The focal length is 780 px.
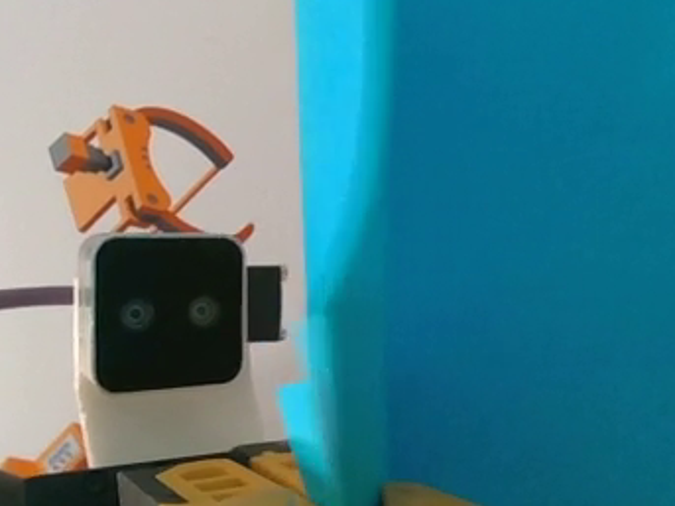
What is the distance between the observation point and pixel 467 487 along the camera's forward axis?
0.357 ft

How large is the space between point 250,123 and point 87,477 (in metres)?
0.54

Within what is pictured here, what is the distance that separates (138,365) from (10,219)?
0.50 meters

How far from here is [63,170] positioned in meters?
0.66

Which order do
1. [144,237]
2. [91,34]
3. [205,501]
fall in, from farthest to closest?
1. [91,34]
2. [144,237]
3. [205,501]

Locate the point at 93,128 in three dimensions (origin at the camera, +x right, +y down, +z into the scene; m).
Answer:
(-0.210, -0.107, 0.662)

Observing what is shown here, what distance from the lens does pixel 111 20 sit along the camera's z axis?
0.66 metres

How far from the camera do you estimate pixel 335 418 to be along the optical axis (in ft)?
0.29

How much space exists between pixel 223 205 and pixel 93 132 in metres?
0.13

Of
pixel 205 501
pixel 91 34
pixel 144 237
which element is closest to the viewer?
pixel 205 501

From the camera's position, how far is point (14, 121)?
0.65 metres

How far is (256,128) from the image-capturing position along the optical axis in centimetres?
69.8

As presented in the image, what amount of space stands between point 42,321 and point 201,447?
478mm

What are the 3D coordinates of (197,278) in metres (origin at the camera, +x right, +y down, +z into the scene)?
(-0.039, 0.007, 0.214)

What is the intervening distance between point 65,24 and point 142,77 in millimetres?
76

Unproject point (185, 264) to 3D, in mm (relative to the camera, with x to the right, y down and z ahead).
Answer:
(-42, 3, 213)

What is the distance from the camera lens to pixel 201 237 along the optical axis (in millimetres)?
215

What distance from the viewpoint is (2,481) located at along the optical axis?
253 mm

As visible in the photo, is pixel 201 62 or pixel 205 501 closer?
pixel 205 501

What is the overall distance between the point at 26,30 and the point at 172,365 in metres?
0.53

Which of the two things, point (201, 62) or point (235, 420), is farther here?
point (201, 62)

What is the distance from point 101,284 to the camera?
202mm
